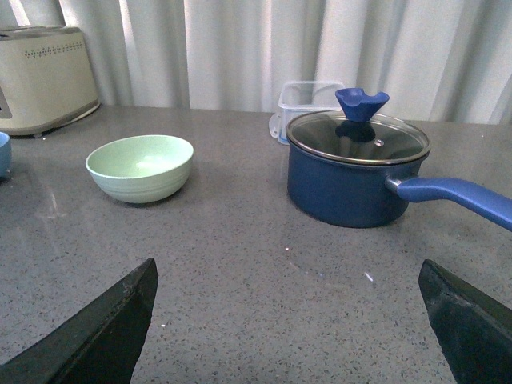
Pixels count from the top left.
Operator: Under 540 millimeters from my fingertips to the green bowl at (138, 168)?
Robot: Yes.
